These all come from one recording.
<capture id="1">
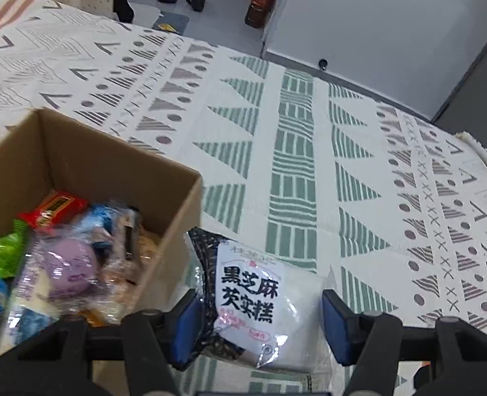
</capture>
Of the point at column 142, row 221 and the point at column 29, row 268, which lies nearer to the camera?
the point at column 29, row 268
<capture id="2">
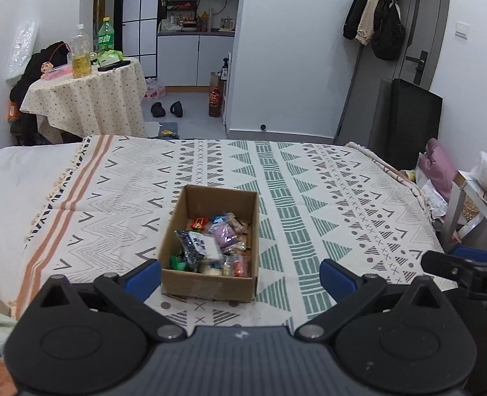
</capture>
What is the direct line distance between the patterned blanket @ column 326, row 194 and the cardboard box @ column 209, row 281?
roughly 18.5 in
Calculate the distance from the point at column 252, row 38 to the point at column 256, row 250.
roughly 61.0 in
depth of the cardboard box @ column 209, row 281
roughly 13.3 in
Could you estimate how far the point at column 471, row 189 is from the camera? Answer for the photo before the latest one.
roughly 20.8 in
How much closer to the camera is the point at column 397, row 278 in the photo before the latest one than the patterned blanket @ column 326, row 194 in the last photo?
12.5 in
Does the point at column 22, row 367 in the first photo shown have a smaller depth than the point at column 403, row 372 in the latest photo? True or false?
false
